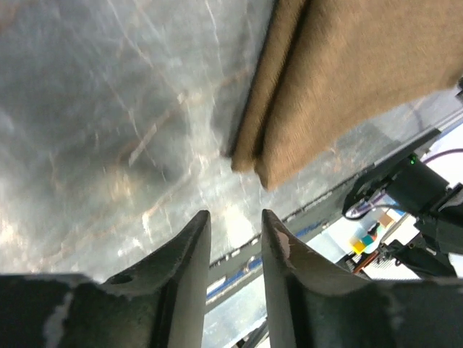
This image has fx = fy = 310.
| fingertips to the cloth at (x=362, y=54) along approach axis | 6.8 cm |
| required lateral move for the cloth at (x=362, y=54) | Right |
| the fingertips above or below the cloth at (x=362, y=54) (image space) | Below |
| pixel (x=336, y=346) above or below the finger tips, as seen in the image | Below |
